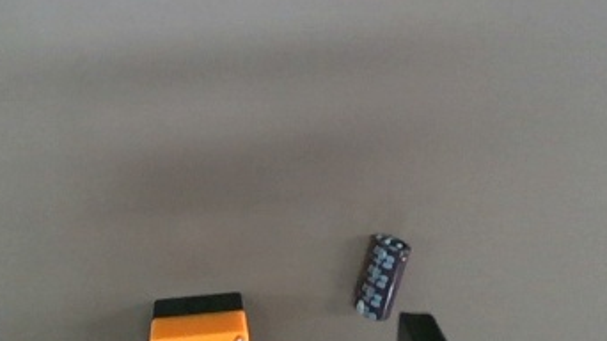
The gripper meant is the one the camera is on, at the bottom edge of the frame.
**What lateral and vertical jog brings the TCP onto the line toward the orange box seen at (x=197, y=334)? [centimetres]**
2.2 cm to the left, 16.3 cm down

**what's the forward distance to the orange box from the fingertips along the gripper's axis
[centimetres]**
31.7 cm

